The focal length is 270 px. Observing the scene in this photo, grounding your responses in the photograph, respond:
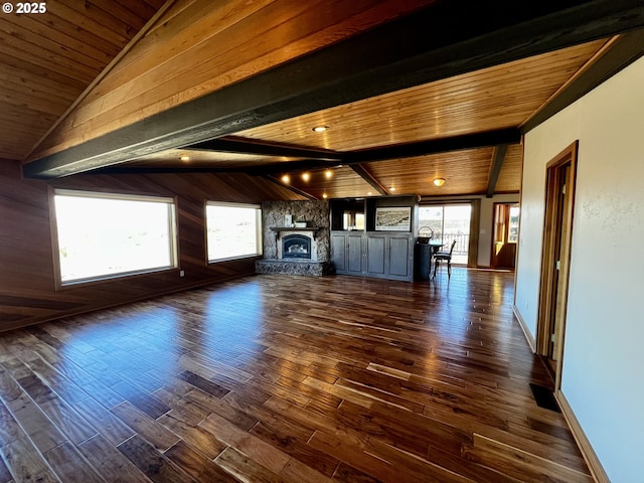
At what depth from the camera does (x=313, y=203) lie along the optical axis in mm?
7176

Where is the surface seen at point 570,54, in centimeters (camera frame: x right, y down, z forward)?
(183, -138, 199)

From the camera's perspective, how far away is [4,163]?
3.46 m

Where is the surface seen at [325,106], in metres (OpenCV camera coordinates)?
(0.02, -0.75, 1.50)

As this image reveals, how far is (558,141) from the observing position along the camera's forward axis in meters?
2.60

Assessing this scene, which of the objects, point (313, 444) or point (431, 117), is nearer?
point (313, 444)

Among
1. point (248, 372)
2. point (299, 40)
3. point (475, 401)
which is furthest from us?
point (248, 372)

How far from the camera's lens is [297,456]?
1.67 metres

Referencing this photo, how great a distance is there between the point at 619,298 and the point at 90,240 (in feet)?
20.3

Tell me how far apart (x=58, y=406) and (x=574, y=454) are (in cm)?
369

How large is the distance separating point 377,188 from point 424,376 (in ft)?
18.6

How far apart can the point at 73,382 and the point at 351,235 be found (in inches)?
221

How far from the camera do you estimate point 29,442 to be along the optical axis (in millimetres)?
1793

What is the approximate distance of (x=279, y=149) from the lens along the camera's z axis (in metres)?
4.44

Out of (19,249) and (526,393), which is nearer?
(526,393)

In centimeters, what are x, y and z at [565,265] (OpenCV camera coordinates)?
(201, 20, 223)

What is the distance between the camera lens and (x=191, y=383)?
7.90 feet

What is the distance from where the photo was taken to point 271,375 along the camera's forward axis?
2.53 metres

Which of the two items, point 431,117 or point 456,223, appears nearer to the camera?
point 431,117

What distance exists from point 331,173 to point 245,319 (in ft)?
13.2

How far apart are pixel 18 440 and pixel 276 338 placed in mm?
2108

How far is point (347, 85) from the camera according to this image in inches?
49.4

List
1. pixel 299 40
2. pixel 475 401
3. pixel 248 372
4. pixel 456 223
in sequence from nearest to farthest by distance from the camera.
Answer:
pixel 299 40
pixel 475 401
pixel 248 372
pixel 456 223
